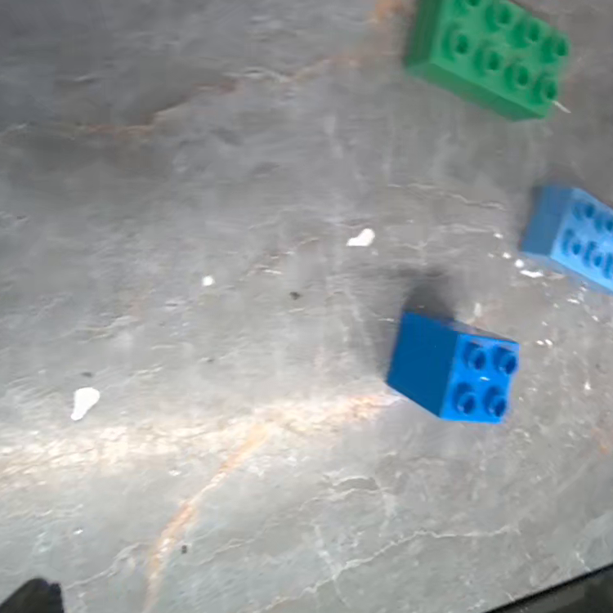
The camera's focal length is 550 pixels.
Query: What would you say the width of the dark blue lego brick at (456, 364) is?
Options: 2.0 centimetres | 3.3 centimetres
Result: 3.3 centimetres
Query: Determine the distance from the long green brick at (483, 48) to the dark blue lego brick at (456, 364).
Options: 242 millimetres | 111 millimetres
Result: 111 millimetres
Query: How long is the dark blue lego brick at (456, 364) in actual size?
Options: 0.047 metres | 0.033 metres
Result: 0.047 metres
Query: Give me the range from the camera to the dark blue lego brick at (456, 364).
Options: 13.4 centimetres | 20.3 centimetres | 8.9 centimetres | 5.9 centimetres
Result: 20.3 centimetres
